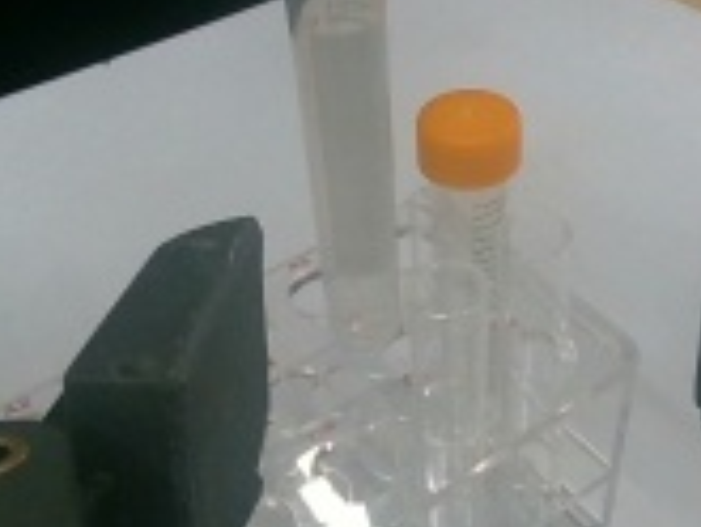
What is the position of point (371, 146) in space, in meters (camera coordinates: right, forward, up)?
(0.004, 0.163, 0.020)

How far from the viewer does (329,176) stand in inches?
6.60

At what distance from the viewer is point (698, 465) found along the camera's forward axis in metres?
0.256

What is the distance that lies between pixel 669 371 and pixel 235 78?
251mm

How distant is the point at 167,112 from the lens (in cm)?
42.2

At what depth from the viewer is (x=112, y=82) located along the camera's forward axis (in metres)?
0.448

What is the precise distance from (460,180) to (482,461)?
0.058 metres

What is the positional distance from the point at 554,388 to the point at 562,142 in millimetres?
205

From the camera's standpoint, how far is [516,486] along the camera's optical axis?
205 millimetres

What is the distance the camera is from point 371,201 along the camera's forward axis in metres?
0.171

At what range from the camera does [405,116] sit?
40.5 centimetres

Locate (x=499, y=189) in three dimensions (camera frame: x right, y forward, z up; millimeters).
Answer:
(30, 182, 15)

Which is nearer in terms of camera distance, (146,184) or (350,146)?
(350,146)

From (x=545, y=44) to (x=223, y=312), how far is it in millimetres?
382

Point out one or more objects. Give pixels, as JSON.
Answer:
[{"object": "clear rack", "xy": [456, 469]}]

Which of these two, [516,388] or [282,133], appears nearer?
[516,388]

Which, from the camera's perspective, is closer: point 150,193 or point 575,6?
point 150,193

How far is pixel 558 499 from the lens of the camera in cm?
23.8
